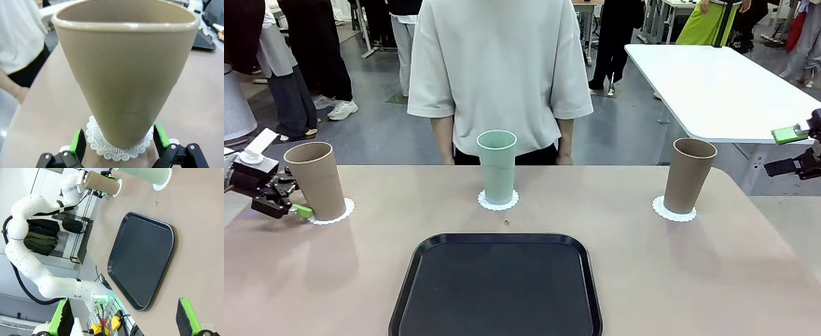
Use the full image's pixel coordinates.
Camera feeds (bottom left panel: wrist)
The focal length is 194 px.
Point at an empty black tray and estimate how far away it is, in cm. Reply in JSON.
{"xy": [142, 259], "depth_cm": 60.4}
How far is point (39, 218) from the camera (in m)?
3.843
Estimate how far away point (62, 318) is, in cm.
12.1
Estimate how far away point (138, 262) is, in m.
0.618
